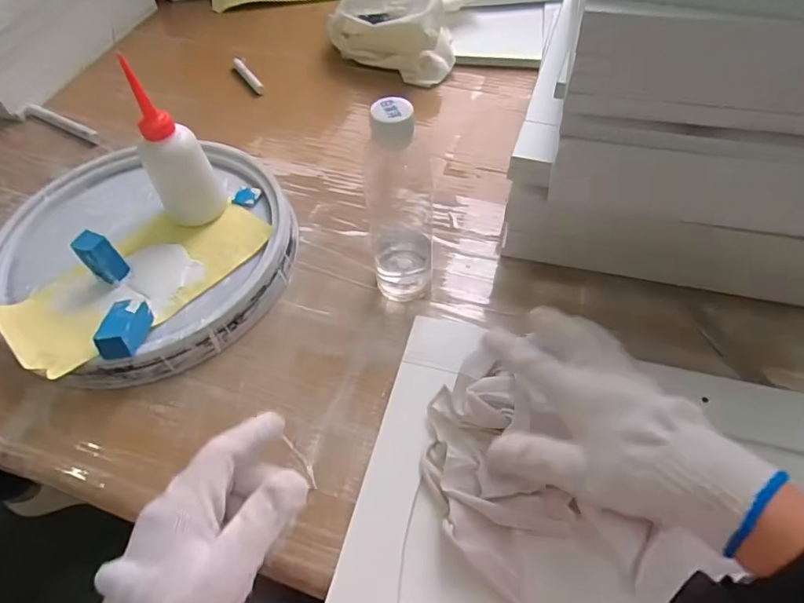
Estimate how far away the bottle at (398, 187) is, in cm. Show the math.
Edges: (393, 95), (403, 301)
True size ≈ 17.5 cm
Size in pixels = √((403 - 393)² + (301 - 95)²) = 206 px
Focal length ≈ 500 px
Depth = focal length × true size / size in pixels = 500 × 17.5 / 206 = 42.5 cm
